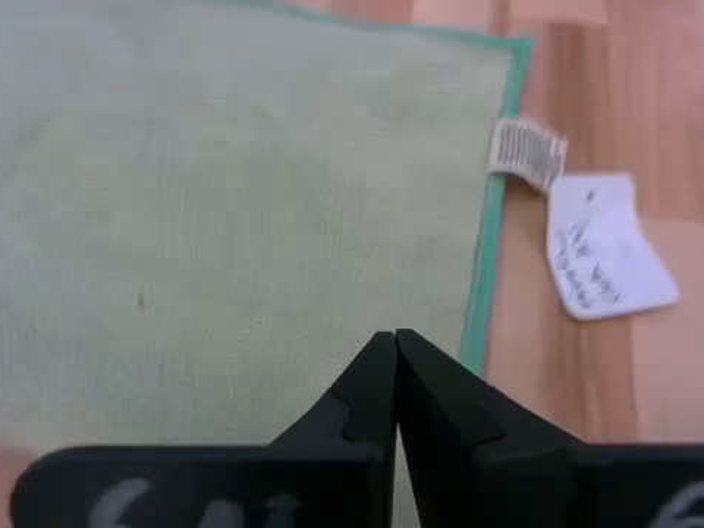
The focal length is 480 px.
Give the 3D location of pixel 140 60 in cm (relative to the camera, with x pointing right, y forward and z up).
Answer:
(-9.1, 20.2, 8.7)

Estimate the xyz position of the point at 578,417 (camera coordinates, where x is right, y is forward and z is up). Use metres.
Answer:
(0.064, 0.135, -0.044)

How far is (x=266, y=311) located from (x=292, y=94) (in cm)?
9.4

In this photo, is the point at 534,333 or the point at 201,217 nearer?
the point at 534,333

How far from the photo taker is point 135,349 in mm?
145

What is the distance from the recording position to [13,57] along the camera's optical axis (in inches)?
8.04

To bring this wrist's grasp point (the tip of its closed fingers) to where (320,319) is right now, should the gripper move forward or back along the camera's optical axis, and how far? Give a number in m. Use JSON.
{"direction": "forward", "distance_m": 0.039}

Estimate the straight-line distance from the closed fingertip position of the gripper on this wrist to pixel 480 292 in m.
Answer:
0.05

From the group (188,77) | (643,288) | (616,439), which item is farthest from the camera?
(188,77)

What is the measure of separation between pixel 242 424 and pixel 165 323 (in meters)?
0.04

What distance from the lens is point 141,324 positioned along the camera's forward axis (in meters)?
0.15

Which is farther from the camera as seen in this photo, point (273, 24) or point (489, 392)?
point (273, 24)

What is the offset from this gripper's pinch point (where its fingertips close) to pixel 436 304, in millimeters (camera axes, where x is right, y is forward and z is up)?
(18, 41, 7)

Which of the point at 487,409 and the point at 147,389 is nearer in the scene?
the point at 487,409

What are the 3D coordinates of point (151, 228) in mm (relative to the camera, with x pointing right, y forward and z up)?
(-70, 164, 12)

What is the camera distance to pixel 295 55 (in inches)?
7.98

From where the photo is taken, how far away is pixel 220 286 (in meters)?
0.15

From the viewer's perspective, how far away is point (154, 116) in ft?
0.62

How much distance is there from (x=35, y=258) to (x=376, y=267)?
115 mm

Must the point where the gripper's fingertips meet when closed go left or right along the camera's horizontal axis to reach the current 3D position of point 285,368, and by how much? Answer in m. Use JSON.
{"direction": "left", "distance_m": 0.029}

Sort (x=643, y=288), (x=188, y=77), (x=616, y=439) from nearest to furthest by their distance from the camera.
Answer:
1. (x=616, y=439)
2. (x=643, y=288)
3. (x=188, y=77)

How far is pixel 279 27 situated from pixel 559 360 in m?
0.18

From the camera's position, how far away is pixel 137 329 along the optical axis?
14.8 centimetres

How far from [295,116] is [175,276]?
78 millimetres

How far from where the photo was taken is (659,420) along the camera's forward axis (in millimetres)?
134

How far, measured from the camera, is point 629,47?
0.20m

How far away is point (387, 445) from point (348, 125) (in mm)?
147
